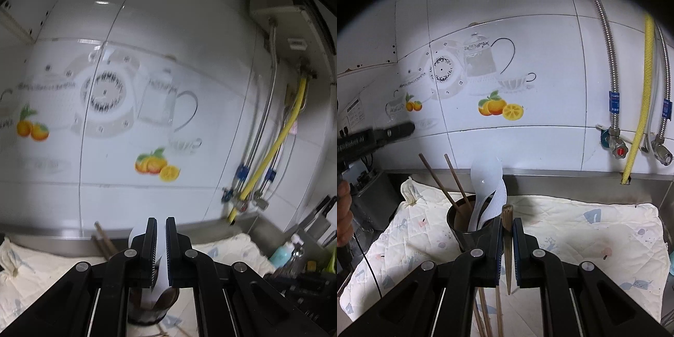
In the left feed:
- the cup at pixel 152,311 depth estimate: 0.170 meters
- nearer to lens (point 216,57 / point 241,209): point 216,57
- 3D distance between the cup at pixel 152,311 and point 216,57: 0.478 meters
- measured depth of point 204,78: 0.277 meters
